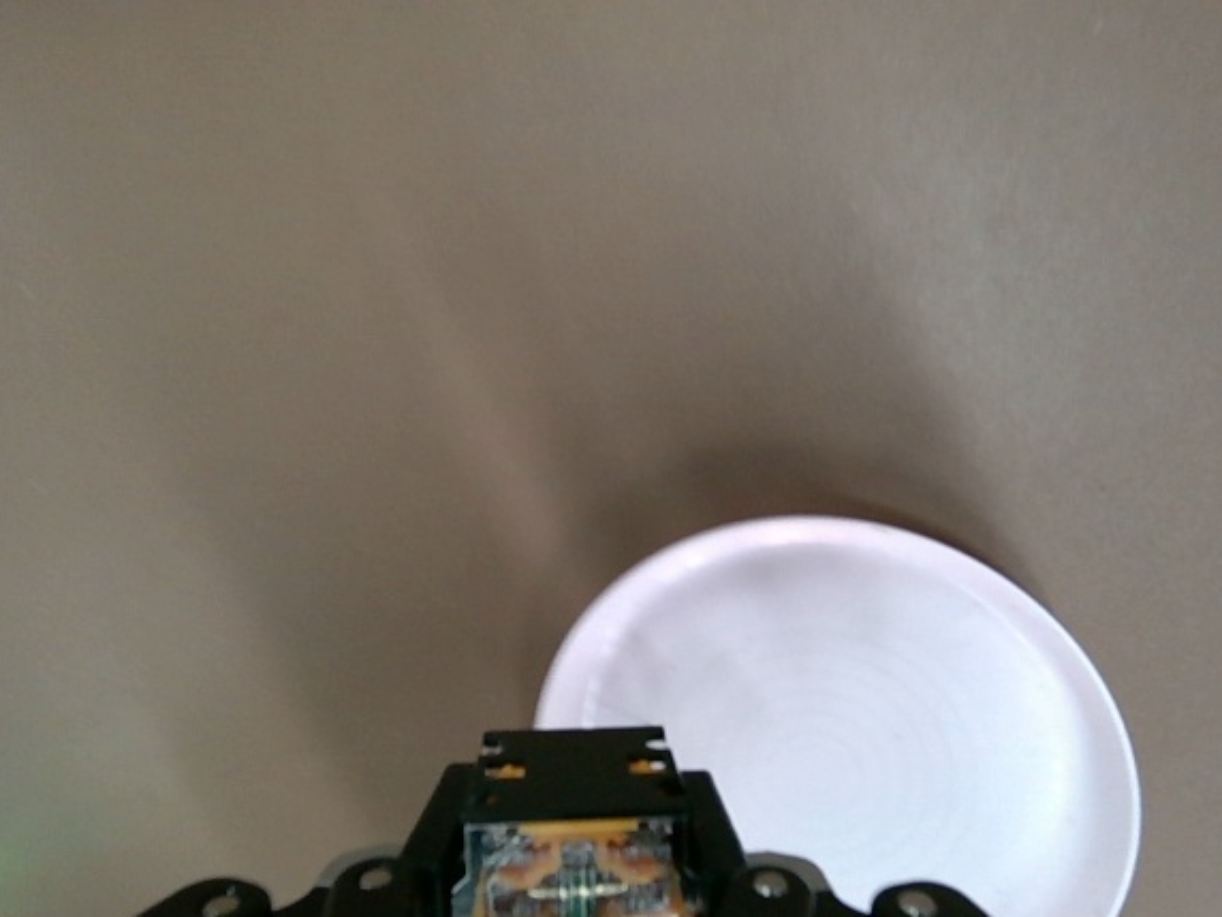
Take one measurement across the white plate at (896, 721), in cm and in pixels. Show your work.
Physical size: about 17.2 cm
Edges: (622, 577), (1135, 850)
Size in the image = sqrt((1135 - 622)^2 + (850 - 577)^2) = 581 px
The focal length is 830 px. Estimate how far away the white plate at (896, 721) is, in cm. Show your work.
Distance = focal length * physical size / size in the image = 830 * 17.2 / 581 = 24.6 cm
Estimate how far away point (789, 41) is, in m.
0.234
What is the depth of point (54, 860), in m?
0.376
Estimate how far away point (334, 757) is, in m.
0.325
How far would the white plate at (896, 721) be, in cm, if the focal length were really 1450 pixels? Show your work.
Distance = focal length * physical size / size in the image = 1450 * 17.2 / 581 = 42.9 cm
